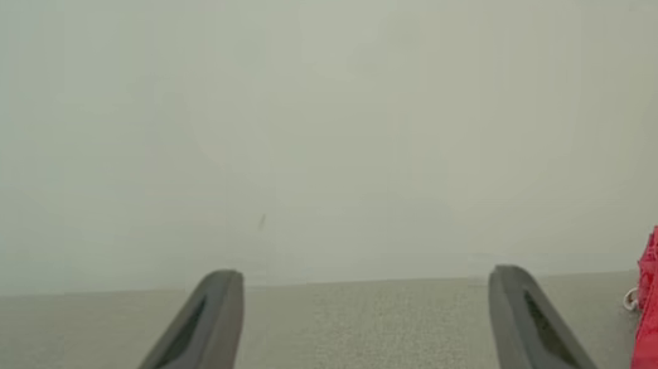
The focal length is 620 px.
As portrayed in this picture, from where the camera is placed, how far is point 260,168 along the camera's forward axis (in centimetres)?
65.7

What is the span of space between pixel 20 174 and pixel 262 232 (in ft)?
0.868

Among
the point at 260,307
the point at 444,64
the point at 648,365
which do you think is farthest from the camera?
the point at 444,64

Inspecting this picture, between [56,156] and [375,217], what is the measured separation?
1.118 ft

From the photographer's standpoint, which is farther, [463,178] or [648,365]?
[463,178]

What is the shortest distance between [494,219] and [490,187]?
36 mm

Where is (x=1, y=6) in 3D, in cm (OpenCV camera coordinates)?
(-31.4, -16.9, 65.1)

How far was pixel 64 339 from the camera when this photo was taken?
0.430 metres

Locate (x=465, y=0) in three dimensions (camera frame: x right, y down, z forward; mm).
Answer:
(127, -169, 587)

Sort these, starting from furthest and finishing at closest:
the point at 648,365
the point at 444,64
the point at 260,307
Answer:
the point at 444,64 → the point at 260,307 → the point at 648,365

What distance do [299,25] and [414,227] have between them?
0.228 meters

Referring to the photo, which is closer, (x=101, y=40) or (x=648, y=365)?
(x=648, y=365)

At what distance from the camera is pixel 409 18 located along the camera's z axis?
59.9 cm

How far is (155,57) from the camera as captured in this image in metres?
0.643

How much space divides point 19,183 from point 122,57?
0.187 metres

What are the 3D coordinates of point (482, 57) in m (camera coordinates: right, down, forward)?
(0.146, -0.121, 0.598)

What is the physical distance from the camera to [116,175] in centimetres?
68.1

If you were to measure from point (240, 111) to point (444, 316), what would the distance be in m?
0.330

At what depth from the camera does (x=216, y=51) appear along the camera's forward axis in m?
0.633

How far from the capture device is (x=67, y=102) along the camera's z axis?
0.668m

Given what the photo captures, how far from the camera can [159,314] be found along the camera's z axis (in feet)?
1.529

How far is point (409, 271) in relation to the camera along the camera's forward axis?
0.664 meters
